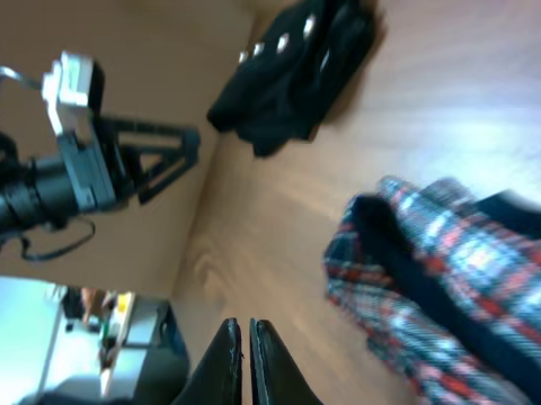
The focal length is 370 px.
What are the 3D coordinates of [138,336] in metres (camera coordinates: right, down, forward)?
(-0.928, 0.944, 2.512)

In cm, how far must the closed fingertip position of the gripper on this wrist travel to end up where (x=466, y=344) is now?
15.2

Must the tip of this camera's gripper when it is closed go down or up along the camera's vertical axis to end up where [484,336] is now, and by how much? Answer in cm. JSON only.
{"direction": "down", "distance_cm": 3.8}

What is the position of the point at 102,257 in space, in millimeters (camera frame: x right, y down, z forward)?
(-432, 140, 916)

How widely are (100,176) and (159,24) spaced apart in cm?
72.1

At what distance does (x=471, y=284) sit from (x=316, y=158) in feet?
1.129

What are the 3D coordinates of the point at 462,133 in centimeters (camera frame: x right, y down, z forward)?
(17.4, -6.3, 33.8)

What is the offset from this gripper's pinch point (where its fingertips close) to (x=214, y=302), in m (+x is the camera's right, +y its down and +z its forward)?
(-0.108, 0.167, 0.639)

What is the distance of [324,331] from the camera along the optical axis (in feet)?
1.429

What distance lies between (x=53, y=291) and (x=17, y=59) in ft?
6.150

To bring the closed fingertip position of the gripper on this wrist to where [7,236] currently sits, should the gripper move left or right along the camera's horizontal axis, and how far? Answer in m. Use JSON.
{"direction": "left", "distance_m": 0.208}

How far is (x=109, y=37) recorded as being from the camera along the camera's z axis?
0.803 meters

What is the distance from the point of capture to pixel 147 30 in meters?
0.827

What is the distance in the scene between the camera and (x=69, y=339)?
89.65 inches

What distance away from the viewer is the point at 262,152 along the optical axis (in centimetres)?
66.1

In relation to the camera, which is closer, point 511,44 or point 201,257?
point 511,44

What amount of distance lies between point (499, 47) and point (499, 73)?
25 millimetres

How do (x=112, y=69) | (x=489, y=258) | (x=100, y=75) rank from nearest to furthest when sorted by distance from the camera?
(x=489, y=258)
(x=100, y=75)
(x=112, y=69)

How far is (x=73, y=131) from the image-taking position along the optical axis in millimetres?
258

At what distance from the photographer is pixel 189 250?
3.102 ft

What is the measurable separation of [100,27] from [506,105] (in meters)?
0.812

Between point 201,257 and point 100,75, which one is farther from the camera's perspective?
point 201,257

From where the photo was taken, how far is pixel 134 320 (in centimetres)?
247.6

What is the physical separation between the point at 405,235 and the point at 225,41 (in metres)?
0.797

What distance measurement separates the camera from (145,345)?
8.265ft

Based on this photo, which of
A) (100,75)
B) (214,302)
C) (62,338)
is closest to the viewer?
(100,75)

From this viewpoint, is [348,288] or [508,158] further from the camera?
[508,158]
